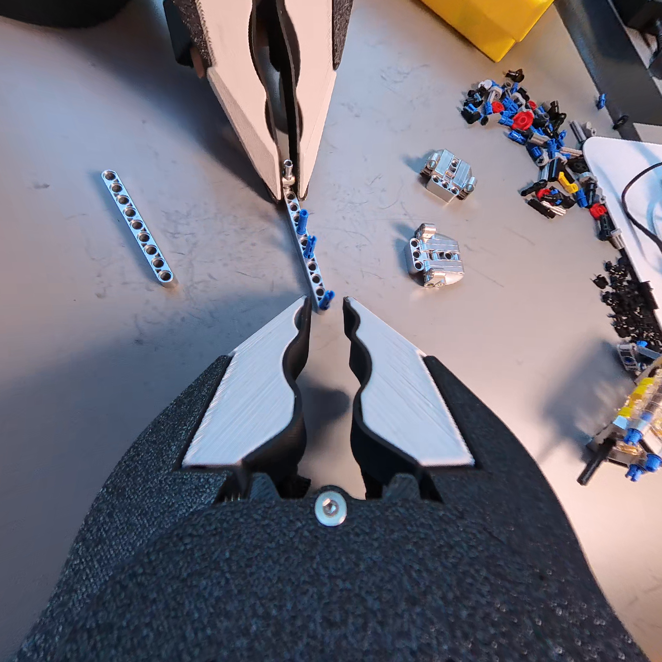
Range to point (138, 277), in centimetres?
14.5 centimetres
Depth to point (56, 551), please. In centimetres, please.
11.1 centimetres
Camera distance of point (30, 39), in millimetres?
165 millimetres
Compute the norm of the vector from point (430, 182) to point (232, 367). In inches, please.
7.7 inches
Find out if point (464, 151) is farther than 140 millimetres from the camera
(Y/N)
Y
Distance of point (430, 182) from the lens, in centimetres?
20.3 centimetres
